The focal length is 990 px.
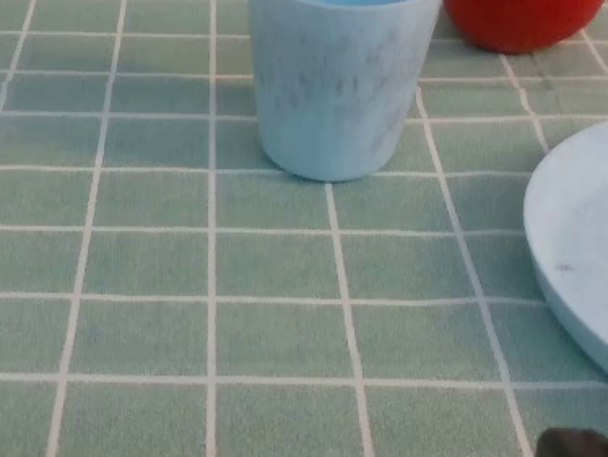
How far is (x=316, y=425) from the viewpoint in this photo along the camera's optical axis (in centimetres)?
32.4

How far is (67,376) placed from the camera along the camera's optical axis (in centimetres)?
33.3

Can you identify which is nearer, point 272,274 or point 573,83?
point 272,274

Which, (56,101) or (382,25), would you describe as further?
(56,101)

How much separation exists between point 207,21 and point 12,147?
5.89 inches

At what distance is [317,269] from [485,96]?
0.515ft

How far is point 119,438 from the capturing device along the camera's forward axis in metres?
0.32

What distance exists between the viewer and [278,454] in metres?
0.31

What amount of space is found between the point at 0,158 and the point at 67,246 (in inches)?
2.79

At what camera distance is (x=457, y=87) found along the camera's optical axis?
49.9cm

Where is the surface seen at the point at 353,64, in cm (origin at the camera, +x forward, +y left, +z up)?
(38.6, -1.9, 6.3)

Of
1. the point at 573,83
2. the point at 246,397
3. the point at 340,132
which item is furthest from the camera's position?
the point at 573,83

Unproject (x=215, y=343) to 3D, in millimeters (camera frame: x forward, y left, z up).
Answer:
(351, 32, -41)

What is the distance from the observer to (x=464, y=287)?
38.3cm

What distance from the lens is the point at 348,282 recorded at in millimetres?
381

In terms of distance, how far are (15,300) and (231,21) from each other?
0.781 feet

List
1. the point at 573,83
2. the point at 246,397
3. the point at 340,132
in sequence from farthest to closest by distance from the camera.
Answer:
the point at 573,83
the point at 340,132
the point at 246,397

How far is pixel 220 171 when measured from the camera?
43.3 centimetres

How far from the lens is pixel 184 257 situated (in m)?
0.39

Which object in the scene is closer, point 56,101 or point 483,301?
point 483,301

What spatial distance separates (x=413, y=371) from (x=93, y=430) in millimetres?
111

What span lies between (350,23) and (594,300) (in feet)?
0.45

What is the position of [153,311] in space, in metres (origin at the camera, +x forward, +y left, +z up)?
(0.362, 0.056, -0.031)
